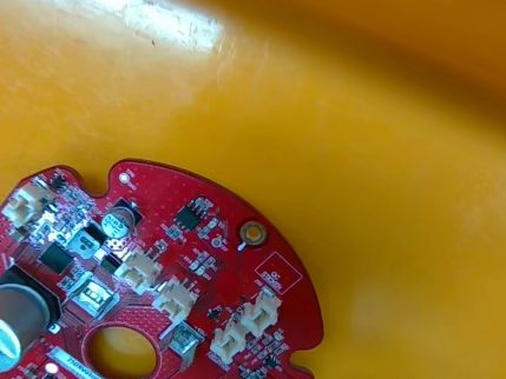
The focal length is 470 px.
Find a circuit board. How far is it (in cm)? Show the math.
Pixel: (212, 290)
Edge pixels: (52, 316), (320, 316)
Size in pixels = 320 - 52 = 268 px
Real size ≈ 6.8 cm
Depth = focal length × real size / size in pixels = 470 × 6.8 / 268 = 11.9 cm
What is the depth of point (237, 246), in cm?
11.4
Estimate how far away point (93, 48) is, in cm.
10.7
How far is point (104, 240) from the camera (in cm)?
11.1
